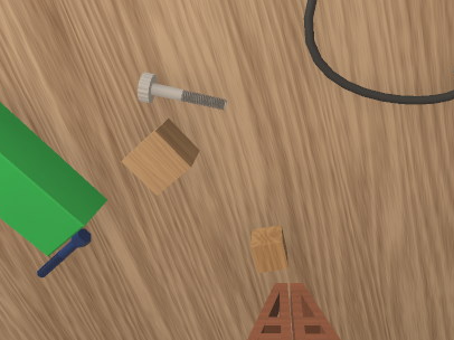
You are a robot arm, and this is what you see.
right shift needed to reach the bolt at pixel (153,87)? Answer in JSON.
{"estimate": false}
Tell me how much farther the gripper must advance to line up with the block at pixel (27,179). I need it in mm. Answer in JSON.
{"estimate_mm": 108}
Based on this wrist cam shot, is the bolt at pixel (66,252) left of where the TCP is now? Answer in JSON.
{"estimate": true}
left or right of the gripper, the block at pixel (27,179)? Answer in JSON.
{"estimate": "left"}
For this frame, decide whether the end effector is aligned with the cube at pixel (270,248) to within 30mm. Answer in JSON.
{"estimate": false}
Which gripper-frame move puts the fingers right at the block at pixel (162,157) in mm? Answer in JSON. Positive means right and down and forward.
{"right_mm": -74, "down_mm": 0, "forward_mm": 115}
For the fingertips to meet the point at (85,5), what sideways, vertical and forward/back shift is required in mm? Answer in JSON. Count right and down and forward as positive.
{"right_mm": -122, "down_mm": -89, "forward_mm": 150}
